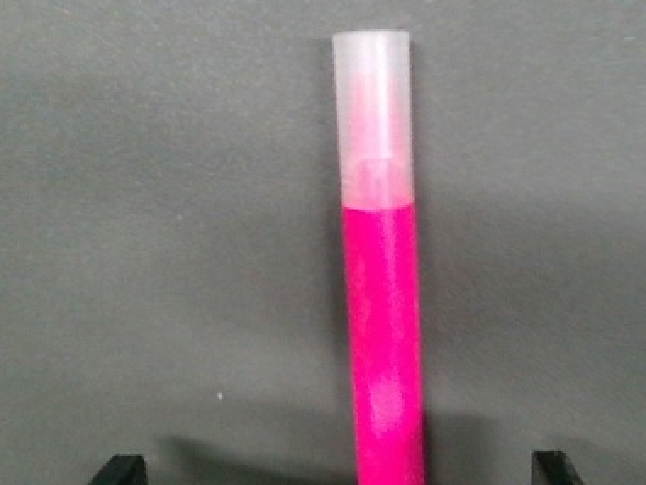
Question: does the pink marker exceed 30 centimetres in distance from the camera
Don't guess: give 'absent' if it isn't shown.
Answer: No

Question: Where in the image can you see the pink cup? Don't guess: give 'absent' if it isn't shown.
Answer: absent

